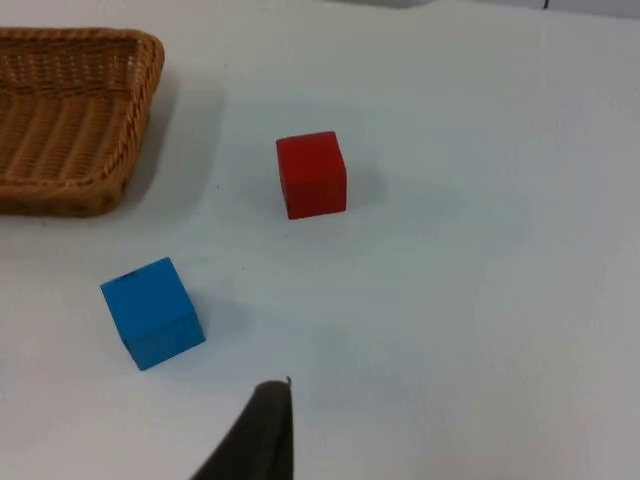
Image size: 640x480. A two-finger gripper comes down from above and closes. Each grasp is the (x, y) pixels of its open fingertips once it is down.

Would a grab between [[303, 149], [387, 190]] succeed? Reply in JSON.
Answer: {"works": false, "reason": "slips"}

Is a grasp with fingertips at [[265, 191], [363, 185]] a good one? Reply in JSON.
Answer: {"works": true}

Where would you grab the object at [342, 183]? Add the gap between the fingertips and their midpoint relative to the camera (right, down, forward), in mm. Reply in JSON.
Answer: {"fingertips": [[269, 189], [353, 175]], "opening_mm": 71, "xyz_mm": [-6, -62, 505]}

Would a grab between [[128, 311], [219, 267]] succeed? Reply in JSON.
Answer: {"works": false, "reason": "finger_hits_object"}

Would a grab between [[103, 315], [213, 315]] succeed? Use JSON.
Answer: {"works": true}

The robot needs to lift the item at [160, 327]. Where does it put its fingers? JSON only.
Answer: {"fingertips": [[107, 343], [204, 297]]}

